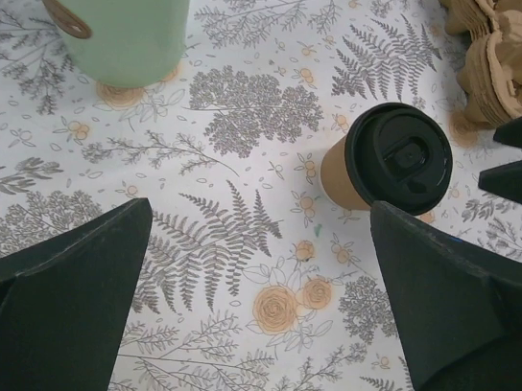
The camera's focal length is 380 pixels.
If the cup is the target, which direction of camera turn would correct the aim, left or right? left
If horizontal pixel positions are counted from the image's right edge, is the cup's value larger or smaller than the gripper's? larger
